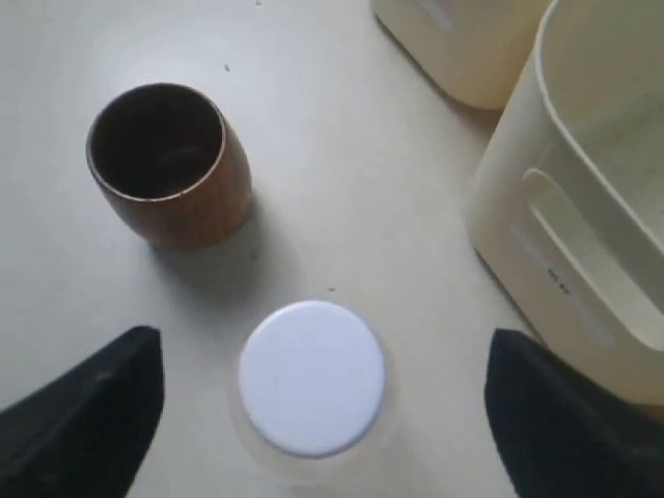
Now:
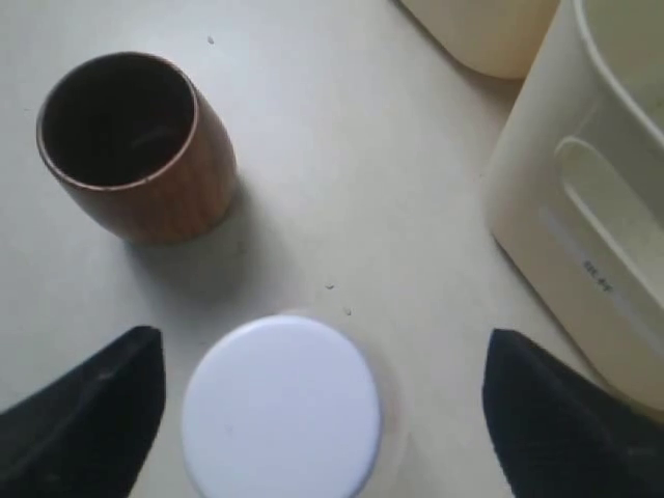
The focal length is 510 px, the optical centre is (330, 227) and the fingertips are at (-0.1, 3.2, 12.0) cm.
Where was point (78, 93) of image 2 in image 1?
[123, 117]
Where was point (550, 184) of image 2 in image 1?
[519, 205]
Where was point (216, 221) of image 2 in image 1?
[233, 229]
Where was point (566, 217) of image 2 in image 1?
[533, 232]
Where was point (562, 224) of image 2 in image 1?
[530, 238]
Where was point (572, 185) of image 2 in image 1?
[536, 207]
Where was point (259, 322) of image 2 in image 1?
[292, 306]
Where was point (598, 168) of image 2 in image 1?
[555, 195]
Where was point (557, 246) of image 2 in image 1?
[526, 256]
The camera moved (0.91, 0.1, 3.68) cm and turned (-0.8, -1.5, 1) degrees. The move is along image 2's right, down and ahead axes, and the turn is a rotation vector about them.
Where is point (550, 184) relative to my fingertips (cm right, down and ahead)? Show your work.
Match in image 1: (519, 205)
Lens distortion: small
Corrected for the turn = (519, 205) rotated by (0.8, 1.5, -1) degrees = (534, 194)
Parallax in x = 534 − 550 = -16 px
Pixels from centre = 534 − 330 = 204 px
Depth = (focal length × move right − pixels from centre × move ahead) ÷ parallax = (510 × 0.91 − 204 × 3.68) ÷ (-16) = (464.1 − 750.72) ÷ (-16) = -286.62 ÷ (-16) = 17.9 cm
Right of the camera = (x − centre x) × depth ÷ focal length = (550 − 330) × 17.9 ÷ 510 = 7.7 cm
Down from the camera = (y − centre y) × depth ÷ focal length = (184 − 227) × 17.9 ÷ 510 = -1.5 cm
From the fingertips = (right, down, depth) − fingertips = (7.7, -1.5, 17.9) − (-0.1, 3.2, 12.0) = (7.8, -4.7, 5.9) cm
Would closing now pinch that exact spot? no
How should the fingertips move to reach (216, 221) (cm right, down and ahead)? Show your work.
Match in image 1: (233, 229)
Lens distortion: small
Corrected for the turn = (233, 229) rotated by (0.8, 1.5, -1) degrees = (247, 223)
Parallax in x = 247 − 216 = 31 px
Pixels from centre = 247 − 330 = -83 px
Depth = (focal length × move right − pixels from centre × move ahead) ÷ parallax = (510 × 0.91 − (-83) × 3.68) ÷ 31 = (464.1 − (-305.44)) ÷ 31 = 769.54 ÷ 31 = 24.8 cm
Right of the camera = (x − centre x) × depth ÷ focal length = (216 − 330) × 24.8 ÷ 510 = -5.5 cm
Down from the camera = (y − centre y) × depth ÷ focal length = (221 − 227) × 24.8 ÷ 510 = -0.3 cm
From the fingertips = (right, down, depth) − fingertips = (-5.5, -0.3, 24.8) − (-0.1, 3.2, 12.0) = (-5.4, -3.5, 12.8) cm
Would closing now pinch that exact spot? no
